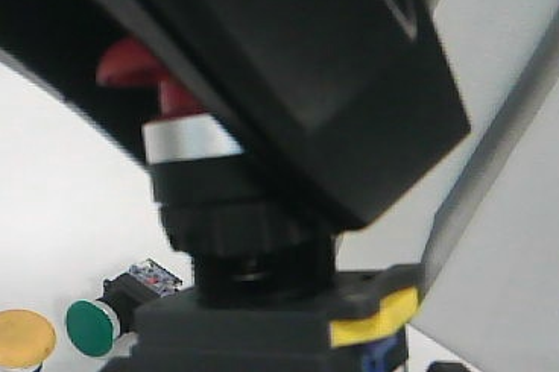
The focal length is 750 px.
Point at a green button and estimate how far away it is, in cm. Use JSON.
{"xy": [88, 325], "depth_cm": 47.8}
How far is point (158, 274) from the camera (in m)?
0.525
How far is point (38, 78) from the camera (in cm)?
11.9
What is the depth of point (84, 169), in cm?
64.4
